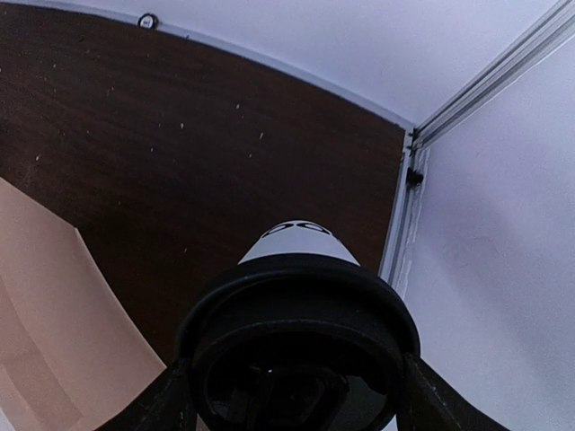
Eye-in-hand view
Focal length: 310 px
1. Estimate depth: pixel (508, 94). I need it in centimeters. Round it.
33cm
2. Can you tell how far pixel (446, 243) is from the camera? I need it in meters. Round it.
0.38m
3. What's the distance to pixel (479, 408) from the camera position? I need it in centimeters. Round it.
21cm
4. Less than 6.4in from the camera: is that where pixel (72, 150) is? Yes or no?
no
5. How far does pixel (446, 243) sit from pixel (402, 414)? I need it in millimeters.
342mm
